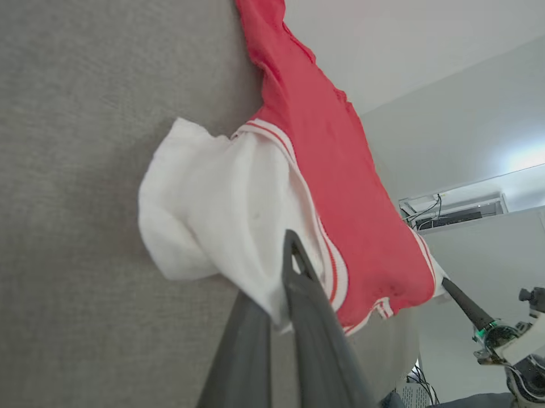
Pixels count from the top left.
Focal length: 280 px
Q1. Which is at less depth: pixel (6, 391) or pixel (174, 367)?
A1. pixel (6, 391)

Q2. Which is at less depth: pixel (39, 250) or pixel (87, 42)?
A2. pixel (39, 250)

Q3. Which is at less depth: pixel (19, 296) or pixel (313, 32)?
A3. pixel (19, 296)

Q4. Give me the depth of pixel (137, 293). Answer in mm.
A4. approx. 139mm

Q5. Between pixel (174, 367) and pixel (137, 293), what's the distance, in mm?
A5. approx. 46mm

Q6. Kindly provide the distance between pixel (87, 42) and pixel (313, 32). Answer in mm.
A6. approx. 493mm

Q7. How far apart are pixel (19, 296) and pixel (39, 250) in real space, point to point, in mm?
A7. approx. 18mm

